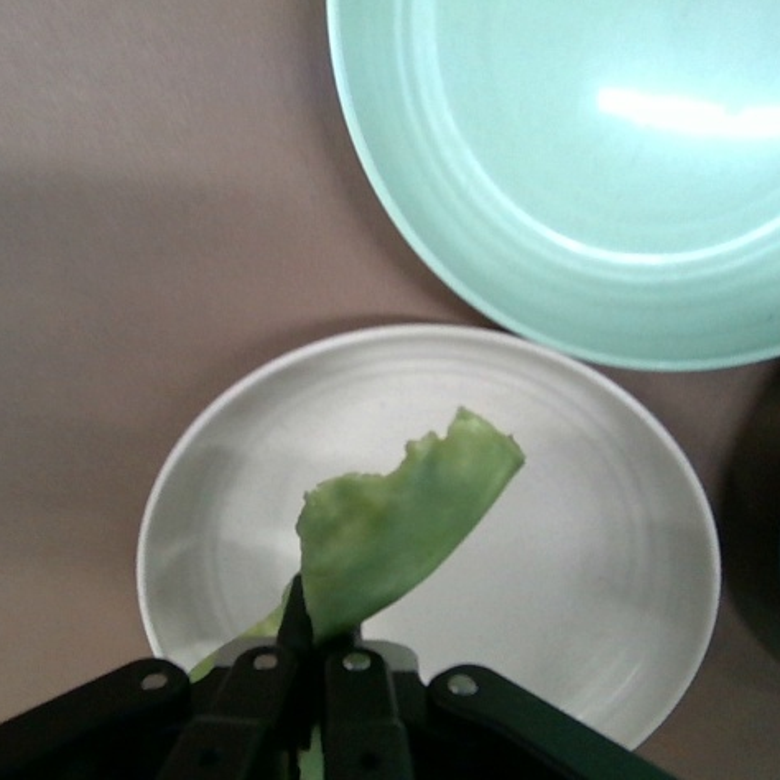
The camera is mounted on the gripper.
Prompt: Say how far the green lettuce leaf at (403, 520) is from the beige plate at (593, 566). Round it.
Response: 12 centimeters

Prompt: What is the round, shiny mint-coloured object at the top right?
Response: It is a plate or shallow dish.

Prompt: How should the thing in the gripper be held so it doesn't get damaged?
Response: Hold it with a light grip, since it looks thin and soft and could tear or crush.

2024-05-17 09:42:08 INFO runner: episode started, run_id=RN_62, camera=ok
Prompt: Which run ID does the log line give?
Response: RN_62

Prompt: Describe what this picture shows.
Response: A black gripper holds a piece of green leaf, likely lettuce, over a white plate, with a mint-green plate beside it on a brownish surface.

